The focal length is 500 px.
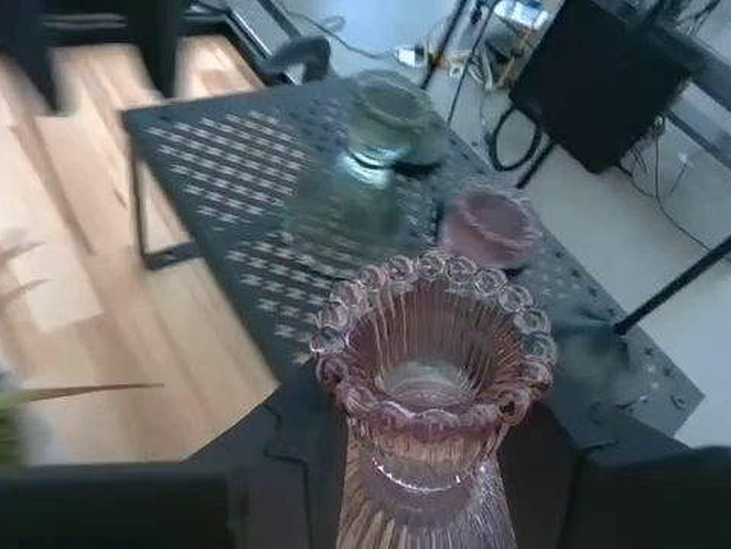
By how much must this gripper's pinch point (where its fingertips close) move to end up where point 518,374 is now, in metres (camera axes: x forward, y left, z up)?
(-0.025, -0.015, 0.002)

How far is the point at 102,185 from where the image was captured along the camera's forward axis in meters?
0.413

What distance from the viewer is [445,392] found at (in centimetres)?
10.0

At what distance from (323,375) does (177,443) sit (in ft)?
0.910

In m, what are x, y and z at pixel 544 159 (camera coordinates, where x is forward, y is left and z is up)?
(2.142, -0.778, 0.500)

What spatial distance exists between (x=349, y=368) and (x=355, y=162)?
167 mm

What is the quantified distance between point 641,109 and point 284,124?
2050 mm

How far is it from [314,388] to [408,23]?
112.34 inches

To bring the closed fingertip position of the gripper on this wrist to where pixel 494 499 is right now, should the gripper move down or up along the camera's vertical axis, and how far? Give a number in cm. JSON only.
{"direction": "down", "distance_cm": 2.8}

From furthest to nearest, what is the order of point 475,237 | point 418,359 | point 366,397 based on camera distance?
1. point 475,237
2. point 418,359
3. point 366,397

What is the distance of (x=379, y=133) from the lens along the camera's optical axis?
0.705ft

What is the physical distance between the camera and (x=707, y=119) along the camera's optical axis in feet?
7.292

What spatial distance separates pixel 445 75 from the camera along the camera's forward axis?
2.378 metres

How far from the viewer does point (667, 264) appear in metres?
1.991

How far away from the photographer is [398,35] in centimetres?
248.1

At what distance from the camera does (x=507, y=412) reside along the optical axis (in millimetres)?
79

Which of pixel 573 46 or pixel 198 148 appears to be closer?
pixel 198 148

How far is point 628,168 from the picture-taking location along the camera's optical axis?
229.5 centimetres

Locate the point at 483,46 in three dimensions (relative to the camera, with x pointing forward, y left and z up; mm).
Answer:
(2557, -613, 1182)

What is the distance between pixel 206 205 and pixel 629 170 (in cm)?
246.2

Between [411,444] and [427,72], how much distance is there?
249.4 centimetres

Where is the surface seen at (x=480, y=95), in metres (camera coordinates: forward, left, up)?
(2.335, -0.545, 0.847)

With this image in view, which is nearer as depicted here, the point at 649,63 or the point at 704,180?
the point at 649,63

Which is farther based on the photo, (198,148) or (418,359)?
(198,148)

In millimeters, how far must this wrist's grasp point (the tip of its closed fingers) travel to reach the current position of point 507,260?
93

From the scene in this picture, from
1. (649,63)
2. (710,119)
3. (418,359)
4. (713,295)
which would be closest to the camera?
(418,359)

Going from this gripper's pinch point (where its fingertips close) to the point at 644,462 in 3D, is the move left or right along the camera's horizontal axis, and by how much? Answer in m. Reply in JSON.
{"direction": "right", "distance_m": 0.021}
